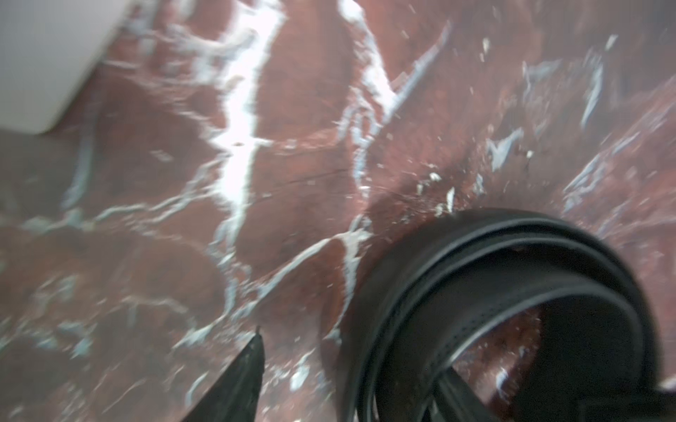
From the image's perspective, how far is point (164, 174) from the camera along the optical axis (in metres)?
0.11

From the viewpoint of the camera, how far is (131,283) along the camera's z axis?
0.369 feet

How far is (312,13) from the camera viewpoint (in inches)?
4.49

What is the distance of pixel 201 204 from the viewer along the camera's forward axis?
0.373ft

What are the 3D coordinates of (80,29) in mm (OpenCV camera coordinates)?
(-108, -71, 99)

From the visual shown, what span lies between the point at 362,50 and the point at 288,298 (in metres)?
0.12

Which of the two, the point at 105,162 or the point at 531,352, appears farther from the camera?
the point at 531,352

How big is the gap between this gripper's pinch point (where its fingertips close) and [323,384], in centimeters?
4.7

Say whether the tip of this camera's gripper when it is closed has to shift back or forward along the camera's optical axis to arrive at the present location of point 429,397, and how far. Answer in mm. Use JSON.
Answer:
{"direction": "back", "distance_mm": 29}

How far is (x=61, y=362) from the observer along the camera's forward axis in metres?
0.11

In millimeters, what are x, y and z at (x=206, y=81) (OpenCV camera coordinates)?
(-61, -56, 111)

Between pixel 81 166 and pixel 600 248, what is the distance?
23.2 cm

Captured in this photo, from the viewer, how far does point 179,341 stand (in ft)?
0.38

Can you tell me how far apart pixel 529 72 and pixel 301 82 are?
0.12m

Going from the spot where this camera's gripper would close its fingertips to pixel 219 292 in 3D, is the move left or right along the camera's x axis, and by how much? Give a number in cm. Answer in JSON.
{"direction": "left", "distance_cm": 5.8}

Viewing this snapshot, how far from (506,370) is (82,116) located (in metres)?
0.25

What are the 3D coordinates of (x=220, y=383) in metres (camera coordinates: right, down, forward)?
(-0.031, 0.044, 0.063)

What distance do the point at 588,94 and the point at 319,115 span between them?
151 mm

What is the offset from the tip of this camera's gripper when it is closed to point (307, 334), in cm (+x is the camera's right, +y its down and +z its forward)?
(-1.6, 1.0, 2.8)

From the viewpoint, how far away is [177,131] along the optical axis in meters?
0.11

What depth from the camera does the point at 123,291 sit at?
11.2 cm

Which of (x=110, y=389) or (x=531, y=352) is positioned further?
(x=531, y=352)

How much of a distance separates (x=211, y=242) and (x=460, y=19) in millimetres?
165

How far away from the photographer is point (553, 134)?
13.1 centimetres
